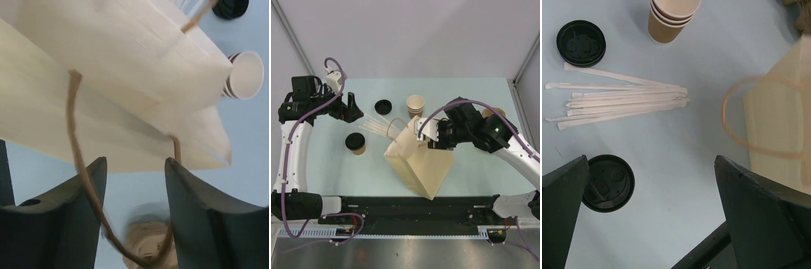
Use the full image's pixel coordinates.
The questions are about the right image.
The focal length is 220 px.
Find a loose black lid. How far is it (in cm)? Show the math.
Location: (581, 43)
Endpoints: (556, 44), (605, 44)
Size in pixels = 605 - 556 = 49 px
Real size ~ 9.1 cm
Distance from the camera = focal length * real size / size in pixels = 220 * 9.1 / 49 = 40.9 cm
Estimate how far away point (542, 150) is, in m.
0.41
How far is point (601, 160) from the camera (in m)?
0.34
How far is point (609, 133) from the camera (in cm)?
43.6
